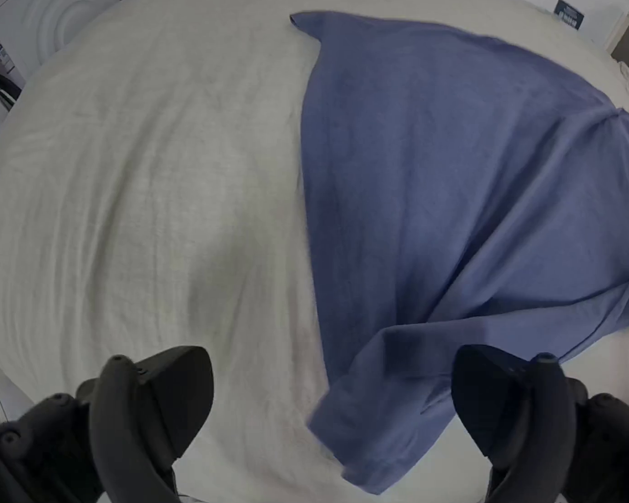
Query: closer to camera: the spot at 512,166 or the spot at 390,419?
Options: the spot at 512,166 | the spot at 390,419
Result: the spot at 390,419
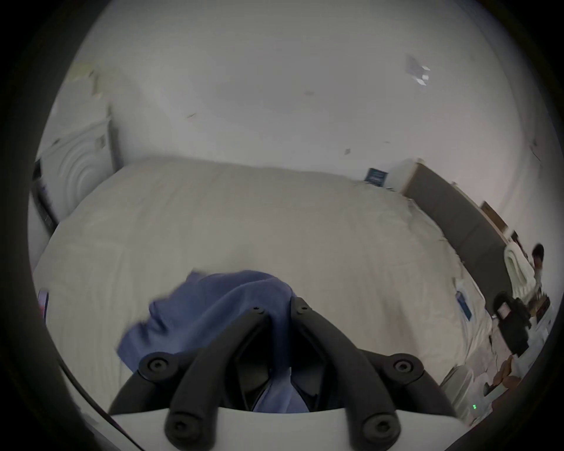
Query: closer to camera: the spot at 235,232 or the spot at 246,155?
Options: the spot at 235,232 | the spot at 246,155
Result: the spot at 235,232
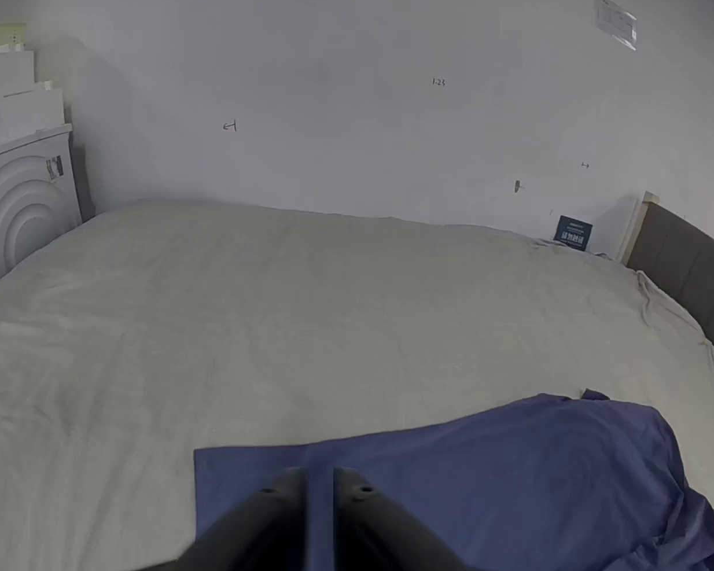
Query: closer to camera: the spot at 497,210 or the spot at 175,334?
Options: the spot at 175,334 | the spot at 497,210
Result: the spot at 175,334
